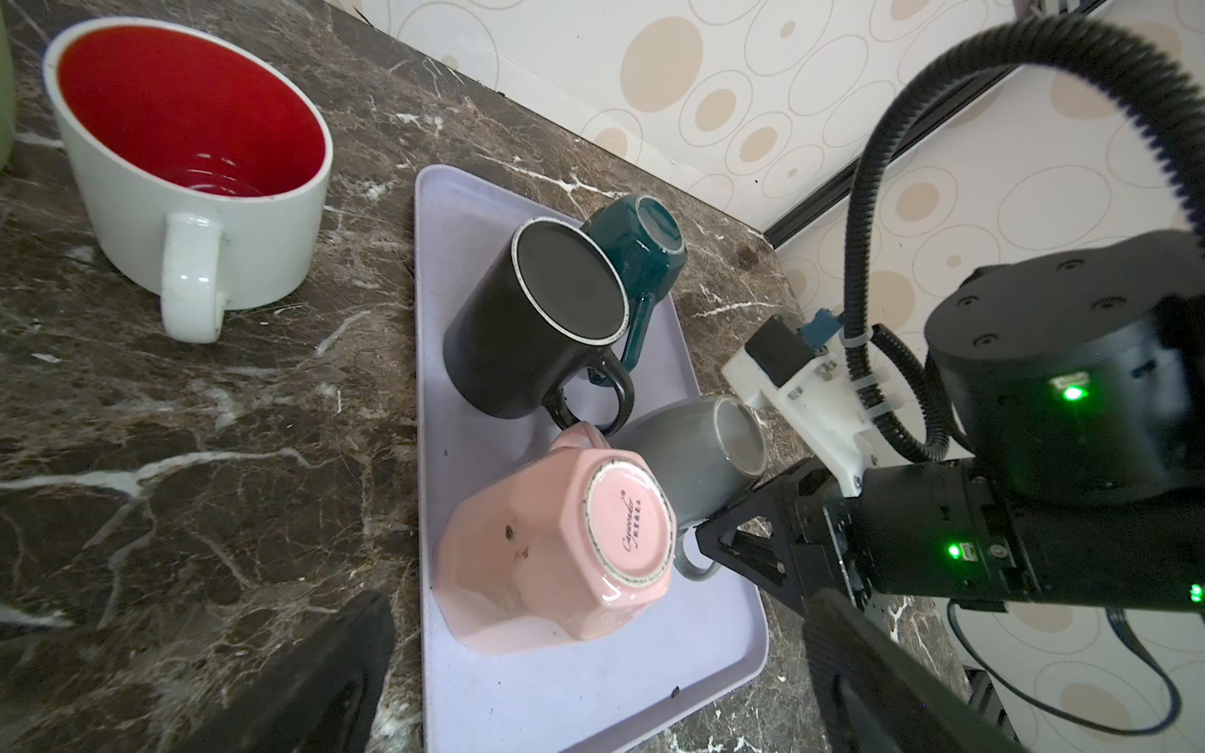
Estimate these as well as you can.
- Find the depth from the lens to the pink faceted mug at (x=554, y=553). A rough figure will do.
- 16 cm
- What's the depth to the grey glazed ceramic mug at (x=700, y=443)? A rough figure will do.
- 24 cm
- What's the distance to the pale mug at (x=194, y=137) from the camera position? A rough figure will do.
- 21 cm
